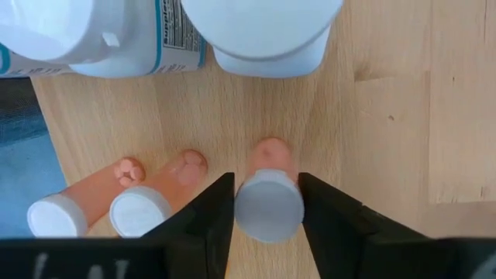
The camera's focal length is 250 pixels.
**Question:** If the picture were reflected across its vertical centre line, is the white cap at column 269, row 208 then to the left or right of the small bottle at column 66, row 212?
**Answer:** Left

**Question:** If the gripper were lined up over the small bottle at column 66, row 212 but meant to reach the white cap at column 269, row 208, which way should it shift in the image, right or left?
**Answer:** Right

